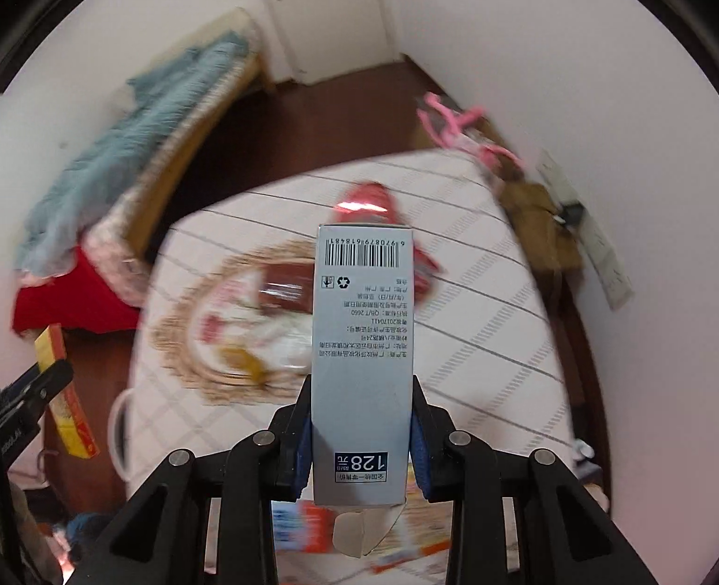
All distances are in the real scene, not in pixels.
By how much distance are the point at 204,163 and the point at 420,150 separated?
1.401 meters

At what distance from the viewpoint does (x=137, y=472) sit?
260 millimetres

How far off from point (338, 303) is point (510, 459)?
7.6 centimetres

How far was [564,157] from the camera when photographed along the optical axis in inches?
20.15

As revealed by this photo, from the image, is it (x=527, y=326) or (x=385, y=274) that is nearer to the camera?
(x=385, y=274)

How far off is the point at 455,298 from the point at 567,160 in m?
0.552

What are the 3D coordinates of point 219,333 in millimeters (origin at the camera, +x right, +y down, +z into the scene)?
(-180, 50, 338)

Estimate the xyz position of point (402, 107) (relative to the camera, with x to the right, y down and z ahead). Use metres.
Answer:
(0.248, -1.088, 1.429)

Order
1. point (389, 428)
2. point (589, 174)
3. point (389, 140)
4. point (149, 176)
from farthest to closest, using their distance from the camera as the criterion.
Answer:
point (389, 140)
point (149, 176)
point (589, 174)
point (389, 428)

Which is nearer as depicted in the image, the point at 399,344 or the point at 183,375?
the point at 399,344

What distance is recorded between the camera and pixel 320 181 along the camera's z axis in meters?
0.438

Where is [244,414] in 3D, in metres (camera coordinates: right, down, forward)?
(-0.127, 0.132, 0.278)

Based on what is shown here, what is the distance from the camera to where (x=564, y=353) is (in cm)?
61.9

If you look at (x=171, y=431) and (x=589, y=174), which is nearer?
(x=171, y=431)

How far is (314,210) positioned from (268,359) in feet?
0.721

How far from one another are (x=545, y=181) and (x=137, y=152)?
121.8 centimetres

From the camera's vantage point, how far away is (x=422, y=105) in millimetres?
1169

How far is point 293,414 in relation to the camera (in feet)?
0.293

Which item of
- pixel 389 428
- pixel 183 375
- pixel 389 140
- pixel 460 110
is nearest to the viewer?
pixel 389 428

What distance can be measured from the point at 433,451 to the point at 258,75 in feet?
8.969

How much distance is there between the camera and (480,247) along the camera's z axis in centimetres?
31.8

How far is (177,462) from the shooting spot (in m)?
0.059

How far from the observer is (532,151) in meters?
0.653
